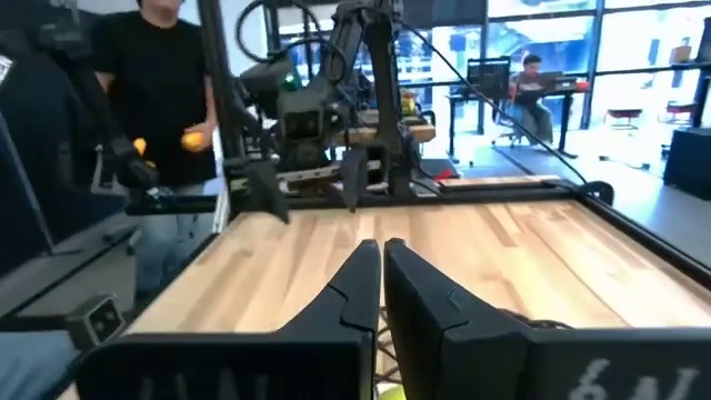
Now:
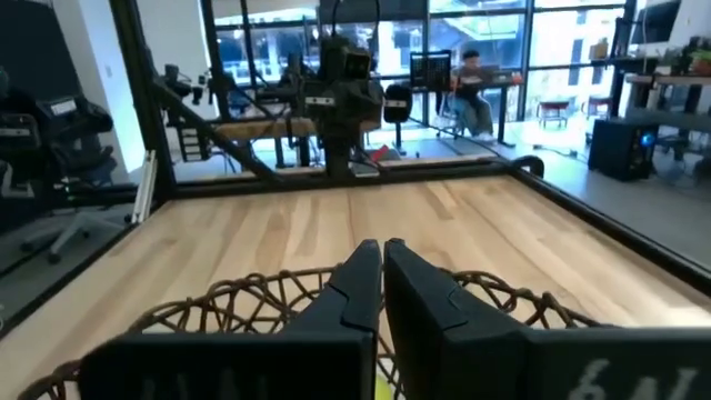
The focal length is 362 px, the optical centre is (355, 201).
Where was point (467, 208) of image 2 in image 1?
[531, 235]
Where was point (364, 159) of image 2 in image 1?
[425, 179]
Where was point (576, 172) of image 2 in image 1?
[648, 188]
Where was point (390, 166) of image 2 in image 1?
[451, 186]
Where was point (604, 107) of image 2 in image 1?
[685, 115]
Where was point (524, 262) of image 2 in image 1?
[593, 299]
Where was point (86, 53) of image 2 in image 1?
hidden
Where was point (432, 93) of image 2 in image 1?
[489, 100]
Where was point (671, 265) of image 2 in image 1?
out of view
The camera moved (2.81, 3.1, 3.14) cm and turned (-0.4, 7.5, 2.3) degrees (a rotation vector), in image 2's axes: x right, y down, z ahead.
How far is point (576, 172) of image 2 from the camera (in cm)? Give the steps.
In image 1: (648, 188)
Lens distortion: small
Without the rotation = (648, 188) rotated by (0.4, -7.5, -2.3) degrees = (576, 177)
Disparity in y = 177 - 172 = 5 px, too small to triangulate
Depth ~ 352.6 cm
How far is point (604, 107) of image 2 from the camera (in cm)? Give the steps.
In image 1: (685, 115)
Lens distortion: small
Without the rotation = (685, 115) rotated by (0.4, -7.5, -2.3) degrees = (604, 110)
Disparity in y = 110 - 107 = 3 px, too small to triangulate
Depth ~ 427.1 cm
